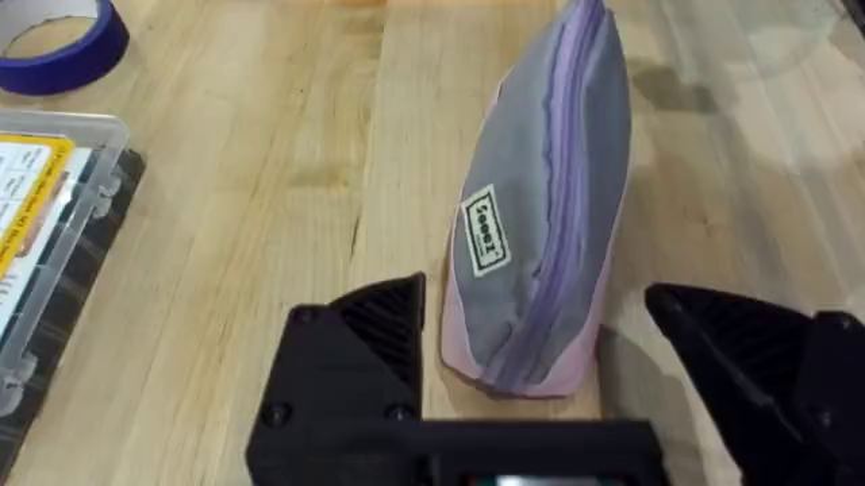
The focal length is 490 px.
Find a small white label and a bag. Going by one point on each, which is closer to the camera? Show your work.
Small white label: at (484, 231), depth ≈ 21.1 cm
Bag: at (535, 218), depth ≈ 18.7 cm
Compare the depths: 18.7 < 21.1
Answer: bag
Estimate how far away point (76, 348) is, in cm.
25.1
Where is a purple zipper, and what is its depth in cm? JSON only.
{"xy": [562, 250], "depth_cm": 18.5}
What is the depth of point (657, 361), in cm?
25.5
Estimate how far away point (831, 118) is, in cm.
34.5
